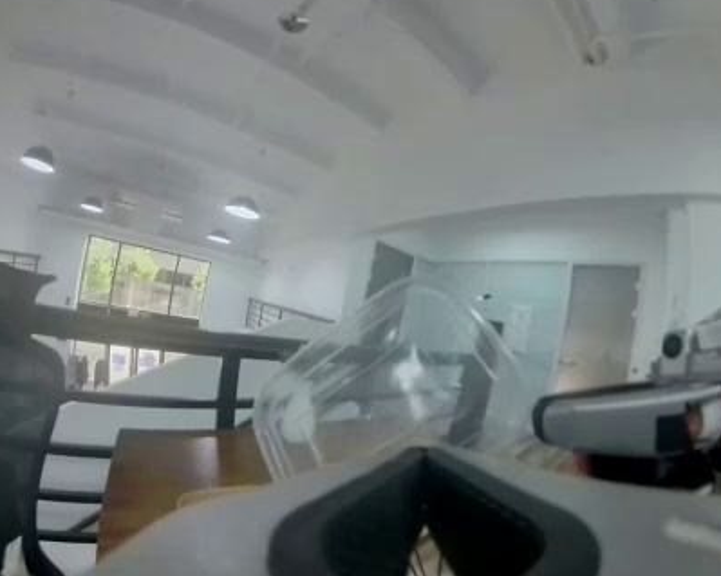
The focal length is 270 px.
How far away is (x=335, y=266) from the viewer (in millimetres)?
4603

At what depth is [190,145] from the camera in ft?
15.51

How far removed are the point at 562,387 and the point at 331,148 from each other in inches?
212.54

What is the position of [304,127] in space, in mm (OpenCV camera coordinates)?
(-964, -2601, 4215)

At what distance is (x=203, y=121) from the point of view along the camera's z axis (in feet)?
13.35

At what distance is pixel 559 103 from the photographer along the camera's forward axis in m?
1.79

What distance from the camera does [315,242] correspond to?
5162mm

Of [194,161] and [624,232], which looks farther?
[194,161]

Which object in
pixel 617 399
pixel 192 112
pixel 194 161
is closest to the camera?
pixel 617 399

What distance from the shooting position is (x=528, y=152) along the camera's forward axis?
1966 mm

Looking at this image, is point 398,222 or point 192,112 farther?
point 192,112

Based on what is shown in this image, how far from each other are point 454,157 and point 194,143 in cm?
476.0

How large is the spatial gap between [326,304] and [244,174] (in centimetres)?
326.4

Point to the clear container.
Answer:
[373,380]

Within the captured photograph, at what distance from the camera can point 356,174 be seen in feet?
13.80

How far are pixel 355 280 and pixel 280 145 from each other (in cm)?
268.3

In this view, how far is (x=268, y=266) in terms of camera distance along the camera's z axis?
706.5 cm

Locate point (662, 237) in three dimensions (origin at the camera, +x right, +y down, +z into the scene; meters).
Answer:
(3.843, -0.800, 2.264)
